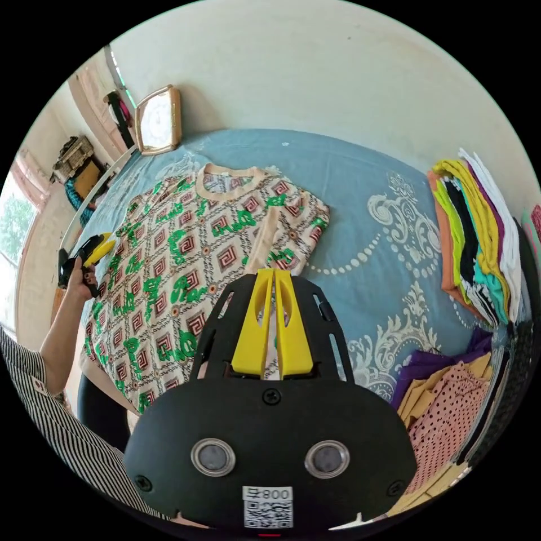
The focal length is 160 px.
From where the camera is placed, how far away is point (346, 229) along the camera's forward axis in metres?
0.32

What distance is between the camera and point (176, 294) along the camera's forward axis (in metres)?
0.29

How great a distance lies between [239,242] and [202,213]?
5.91 inches

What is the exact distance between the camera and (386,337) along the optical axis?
23.2 cm

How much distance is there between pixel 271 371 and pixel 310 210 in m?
0.33

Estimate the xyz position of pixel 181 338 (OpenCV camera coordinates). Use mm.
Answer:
(-175, 121, 259)

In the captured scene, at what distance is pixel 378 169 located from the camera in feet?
1.23

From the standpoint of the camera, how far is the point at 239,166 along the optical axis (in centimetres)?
42.0

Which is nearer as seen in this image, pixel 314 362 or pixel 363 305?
pixel 314 362

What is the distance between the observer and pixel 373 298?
10.24 inches

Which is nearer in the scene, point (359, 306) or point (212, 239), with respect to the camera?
point (359, 306)

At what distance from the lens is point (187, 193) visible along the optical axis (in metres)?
0.41

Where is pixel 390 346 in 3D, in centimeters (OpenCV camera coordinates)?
(21.7, 13.1, 22.5)

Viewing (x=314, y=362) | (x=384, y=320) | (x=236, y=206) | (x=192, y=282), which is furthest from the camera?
(x=236, y=206)

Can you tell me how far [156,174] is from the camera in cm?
49.9

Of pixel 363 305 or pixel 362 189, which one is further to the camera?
pixel 362 189

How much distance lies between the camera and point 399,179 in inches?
14.22

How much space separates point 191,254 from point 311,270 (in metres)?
0.26

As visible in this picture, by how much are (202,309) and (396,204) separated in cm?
54.0

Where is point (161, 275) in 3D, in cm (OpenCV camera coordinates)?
(-26.4, 0.1, 32.3)

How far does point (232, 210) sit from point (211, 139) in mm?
505

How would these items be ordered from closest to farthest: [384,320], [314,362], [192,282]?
1. [314,362]
2. [384,320]
3. [192,282]

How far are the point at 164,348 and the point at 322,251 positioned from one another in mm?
378
